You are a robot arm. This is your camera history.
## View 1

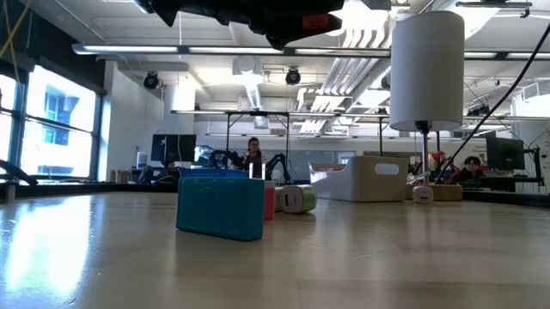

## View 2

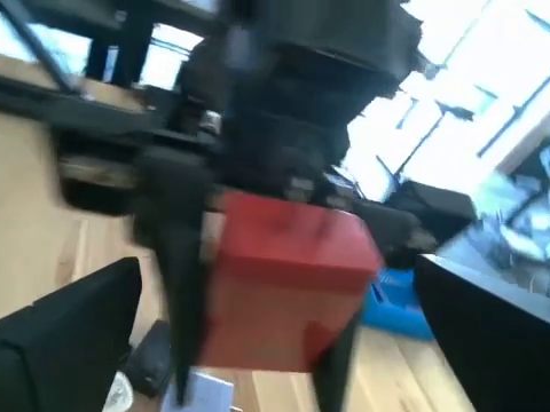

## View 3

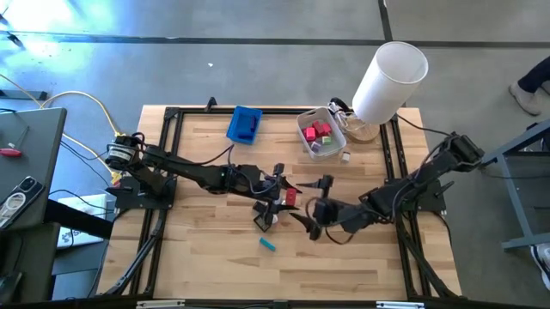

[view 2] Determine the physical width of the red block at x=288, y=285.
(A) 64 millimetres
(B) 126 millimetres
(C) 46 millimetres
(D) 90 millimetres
C
